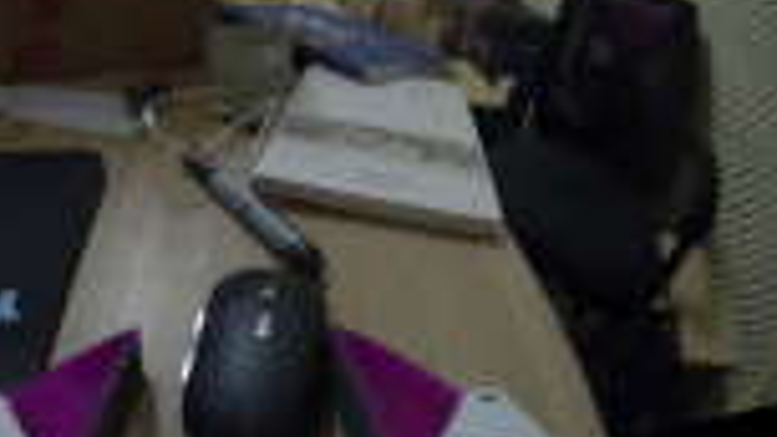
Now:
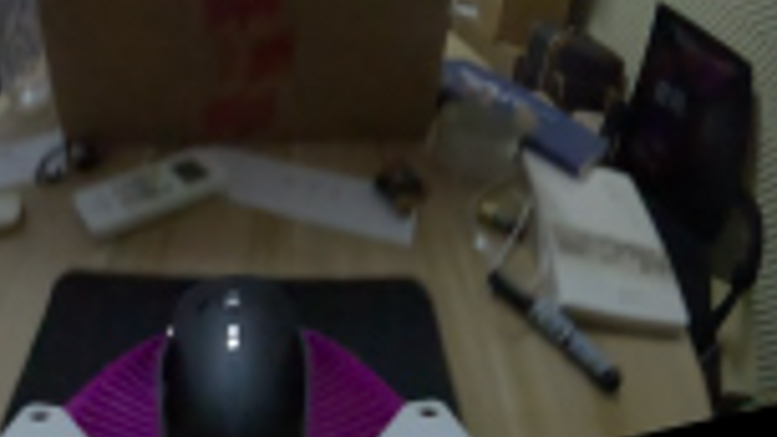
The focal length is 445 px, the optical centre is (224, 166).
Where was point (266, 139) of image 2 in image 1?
[60, 74]
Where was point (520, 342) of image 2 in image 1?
[194, 212]
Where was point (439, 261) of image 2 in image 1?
[146, 147]
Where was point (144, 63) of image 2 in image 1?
out of view
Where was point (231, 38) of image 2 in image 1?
out of view
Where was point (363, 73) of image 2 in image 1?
[130, 7]
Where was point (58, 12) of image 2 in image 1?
out of view
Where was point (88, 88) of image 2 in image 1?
out of view
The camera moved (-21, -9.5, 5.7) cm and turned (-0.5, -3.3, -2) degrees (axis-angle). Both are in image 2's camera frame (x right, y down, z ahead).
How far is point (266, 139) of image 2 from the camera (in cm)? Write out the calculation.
Match in image 1: (60, 74)
Lens distortion: too large to triangulate
Depth by eye ≈ 46.2 cm
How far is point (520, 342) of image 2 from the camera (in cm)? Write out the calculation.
Match in image 1: (194, 212)
Lens distortion: too large to triangulate
Depth by eye ≈ 23.6 cm
